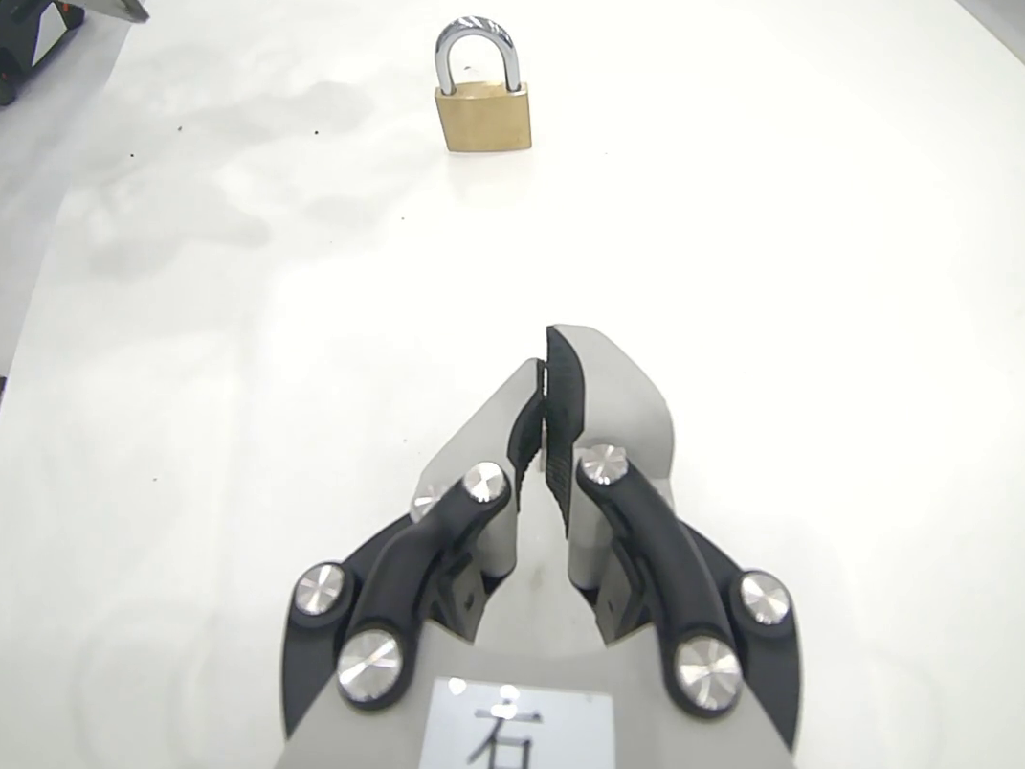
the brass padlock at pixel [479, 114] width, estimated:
0.039 m
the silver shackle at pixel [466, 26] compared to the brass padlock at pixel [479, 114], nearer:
the silver shackle
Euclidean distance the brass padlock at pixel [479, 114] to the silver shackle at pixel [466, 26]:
0.040 m
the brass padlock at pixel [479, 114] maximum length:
0.061 m
